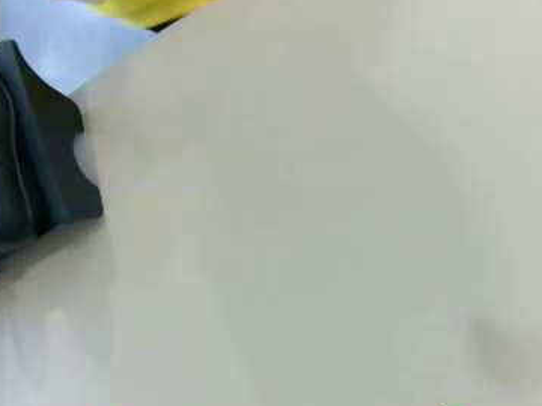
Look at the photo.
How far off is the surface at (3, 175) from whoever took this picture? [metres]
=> 0.534
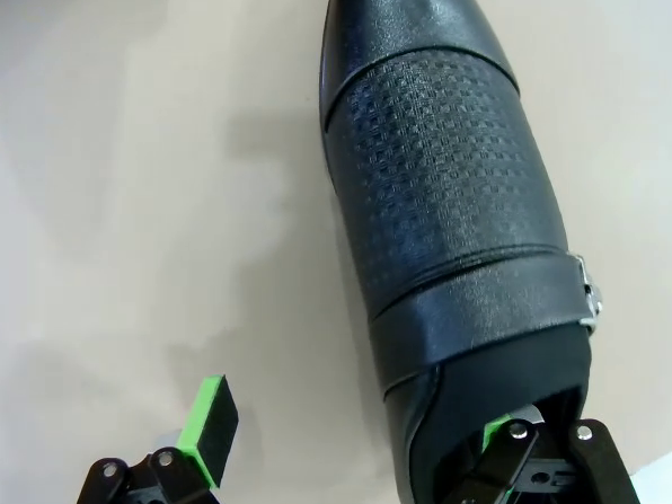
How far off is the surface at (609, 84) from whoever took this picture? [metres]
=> 0.182
